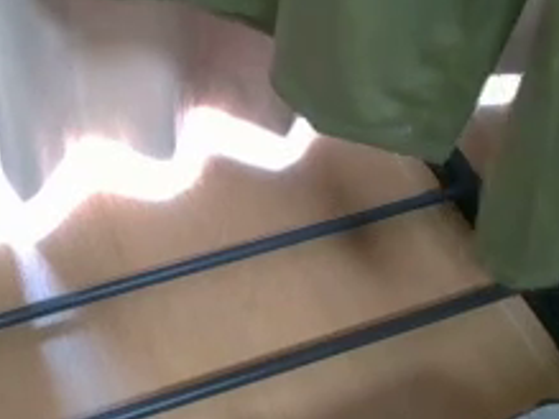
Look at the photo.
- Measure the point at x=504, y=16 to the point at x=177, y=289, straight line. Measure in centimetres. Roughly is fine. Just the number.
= 58
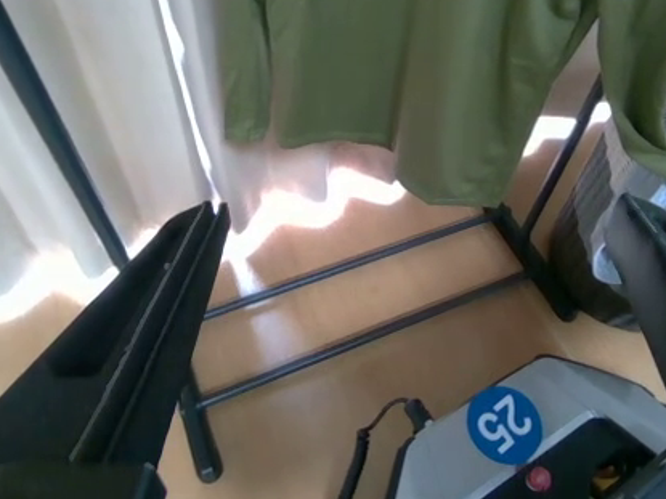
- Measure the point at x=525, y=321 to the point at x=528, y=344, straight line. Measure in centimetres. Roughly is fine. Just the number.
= 5
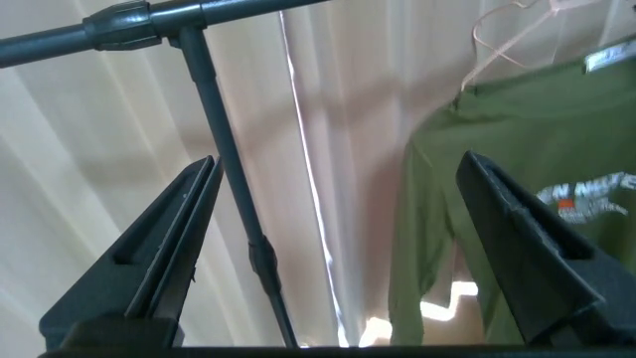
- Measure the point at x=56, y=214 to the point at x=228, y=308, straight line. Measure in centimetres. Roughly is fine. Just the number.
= 44
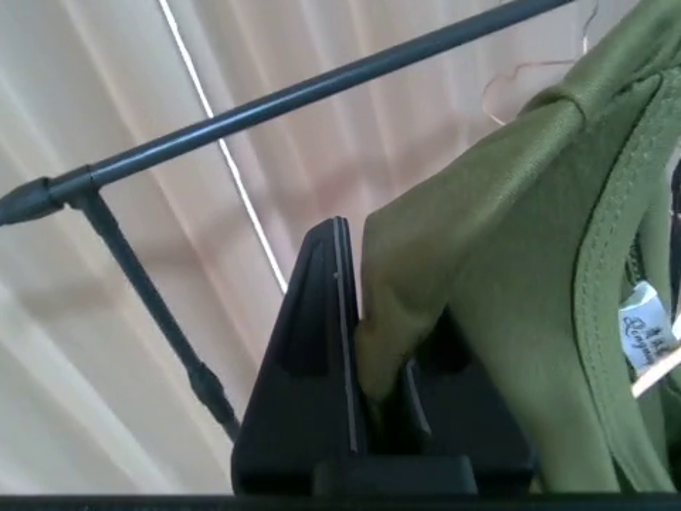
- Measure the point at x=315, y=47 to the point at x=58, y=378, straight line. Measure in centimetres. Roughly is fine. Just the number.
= 75
